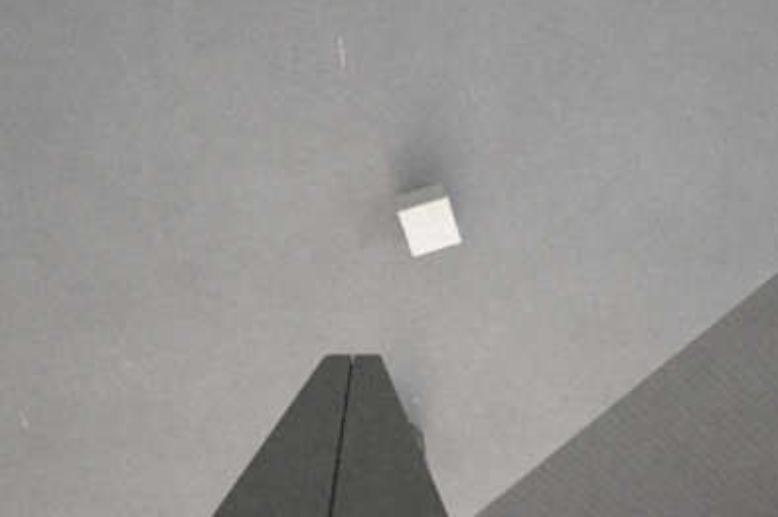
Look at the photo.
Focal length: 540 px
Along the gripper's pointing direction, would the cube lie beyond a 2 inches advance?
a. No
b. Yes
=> b
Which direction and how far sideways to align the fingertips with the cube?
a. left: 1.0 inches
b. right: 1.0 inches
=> b
